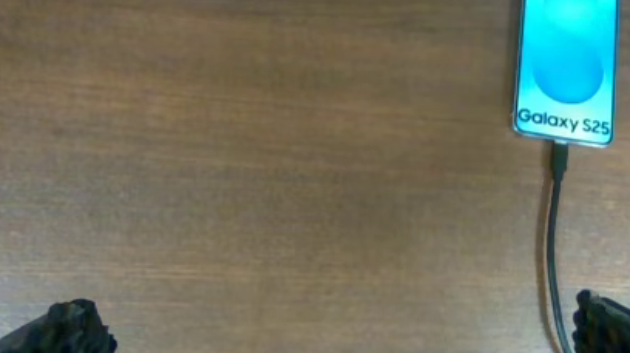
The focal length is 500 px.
(1) Along the approach axis only, how far from the fingertips to the phone?
Solution: 27.8 cm forward.
(2) How far should you strafe to line up with the phone?
Solution: Approximately 15.5 cm to the right.
